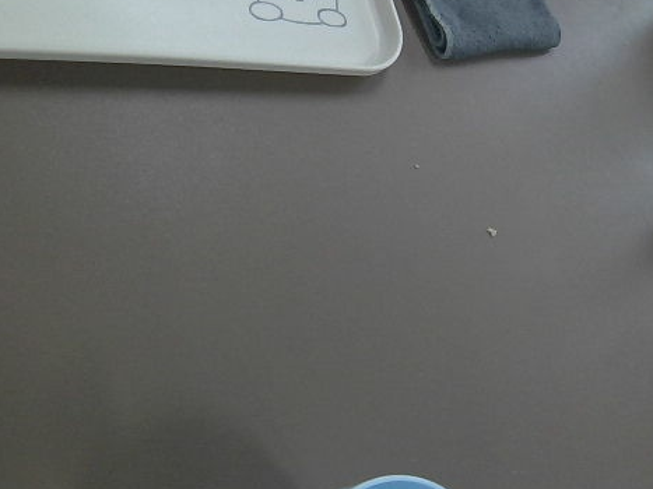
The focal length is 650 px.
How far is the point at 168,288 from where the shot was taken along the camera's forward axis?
279 mm

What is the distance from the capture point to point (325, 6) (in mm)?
370

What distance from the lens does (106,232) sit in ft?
0.903

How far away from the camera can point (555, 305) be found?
37.7 cm

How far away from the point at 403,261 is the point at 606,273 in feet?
0.510

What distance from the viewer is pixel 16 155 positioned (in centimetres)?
26.9

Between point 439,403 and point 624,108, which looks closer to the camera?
point 439,403

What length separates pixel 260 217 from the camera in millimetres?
309

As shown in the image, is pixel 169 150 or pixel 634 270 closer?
pixel 169 150

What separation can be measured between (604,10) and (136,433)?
475 mm

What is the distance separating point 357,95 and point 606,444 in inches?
9.49

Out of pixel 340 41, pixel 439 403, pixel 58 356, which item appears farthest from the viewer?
pixel 340 41

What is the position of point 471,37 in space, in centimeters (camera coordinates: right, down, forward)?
(9.3, -13.2, 40.6)

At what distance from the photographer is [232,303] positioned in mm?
289

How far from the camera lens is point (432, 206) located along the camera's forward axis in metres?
0.359

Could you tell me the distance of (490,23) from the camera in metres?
0.420

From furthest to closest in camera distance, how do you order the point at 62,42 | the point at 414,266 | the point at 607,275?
the point at 607,275 > the point at 414,266 > the point at 62,42

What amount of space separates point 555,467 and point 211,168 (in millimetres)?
234

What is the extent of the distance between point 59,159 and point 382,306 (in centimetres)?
16.0

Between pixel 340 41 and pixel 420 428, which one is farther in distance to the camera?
pixel 340 41

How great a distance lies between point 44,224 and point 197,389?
8.9 centimetres

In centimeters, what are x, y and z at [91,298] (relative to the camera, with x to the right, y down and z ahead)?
(-9.2, 2.1, 26.4)

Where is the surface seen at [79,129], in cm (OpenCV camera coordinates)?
(-10.5, -4.9, 28.5)
